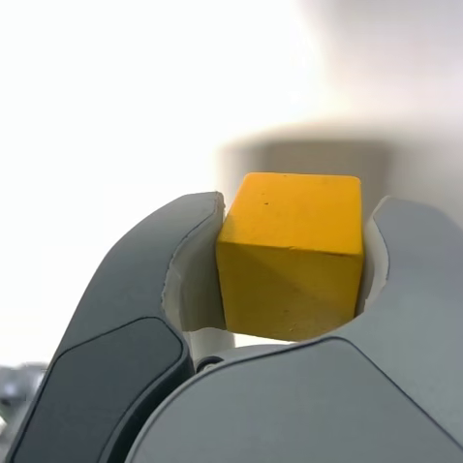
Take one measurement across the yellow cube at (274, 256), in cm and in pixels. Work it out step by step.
True size ≈ 3.9 cm
Endpoints: (216, 256), (363, 256)
Size in the image = 363 − 216 = 147 px
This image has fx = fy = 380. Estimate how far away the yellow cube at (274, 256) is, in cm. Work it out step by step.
Distance from the camera = focal length × true size / size in the image = 380 × 3.9 / 147 = 10.1 cm
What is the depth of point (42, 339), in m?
0.326
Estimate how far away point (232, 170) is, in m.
0.187
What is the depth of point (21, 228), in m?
0.247
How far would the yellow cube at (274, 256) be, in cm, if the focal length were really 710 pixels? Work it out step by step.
Distance from the camera = focal length × true size / size in the image = 710 × 3.9 / 147 = 18.8 cm
